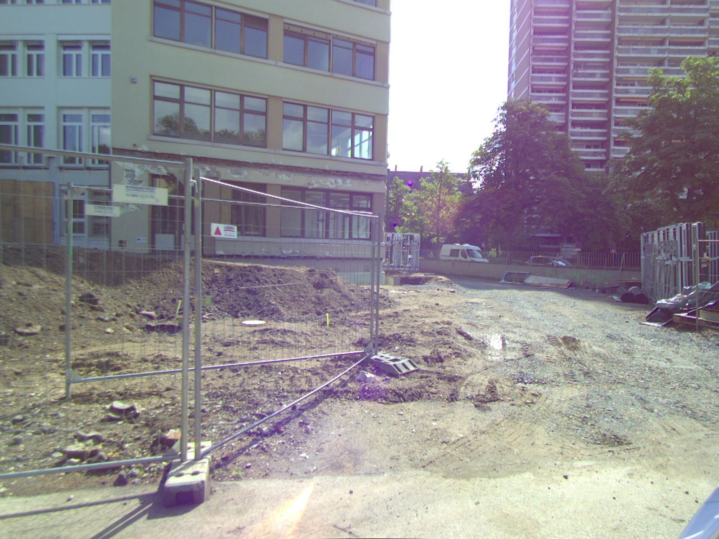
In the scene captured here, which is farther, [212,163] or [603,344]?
[212,163]

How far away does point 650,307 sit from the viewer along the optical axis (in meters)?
13.3

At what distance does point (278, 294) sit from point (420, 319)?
3502mm

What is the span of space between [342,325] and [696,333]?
7458 mm

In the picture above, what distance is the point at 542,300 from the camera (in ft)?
51.2

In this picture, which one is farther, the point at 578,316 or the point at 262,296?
the point at 578,316

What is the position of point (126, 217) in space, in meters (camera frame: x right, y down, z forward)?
(-10.18, -2.19, 19.84)

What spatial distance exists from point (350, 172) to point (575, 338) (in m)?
17.5

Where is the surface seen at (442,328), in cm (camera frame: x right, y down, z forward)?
(171, 116, 904)

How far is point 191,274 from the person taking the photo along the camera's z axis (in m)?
10.8

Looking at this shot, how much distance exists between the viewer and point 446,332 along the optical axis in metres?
8.65

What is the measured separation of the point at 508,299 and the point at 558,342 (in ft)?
25.7

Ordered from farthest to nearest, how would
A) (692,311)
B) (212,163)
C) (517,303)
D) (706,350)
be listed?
1. (212,163)
2. (517,303)
3. (692,311)
4. (706,350)

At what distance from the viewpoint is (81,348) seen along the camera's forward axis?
20.7 ft

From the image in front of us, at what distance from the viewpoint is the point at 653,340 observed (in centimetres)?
859

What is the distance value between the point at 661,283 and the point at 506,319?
6.12 meters

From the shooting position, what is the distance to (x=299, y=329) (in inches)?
336

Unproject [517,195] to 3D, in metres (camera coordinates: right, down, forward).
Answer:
(11.16, -5.07, 31.13)

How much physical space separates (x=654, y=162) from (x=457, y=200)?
571 inches

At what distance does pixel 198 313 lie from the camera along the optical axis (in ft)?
31.1

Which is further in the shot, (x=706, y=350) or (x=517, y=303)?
(x=517, y=303)

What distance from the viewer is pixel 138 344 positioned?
21.6 feet

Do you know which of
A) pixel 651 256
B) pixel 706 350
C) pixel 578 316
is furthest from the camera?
pixel 651 256
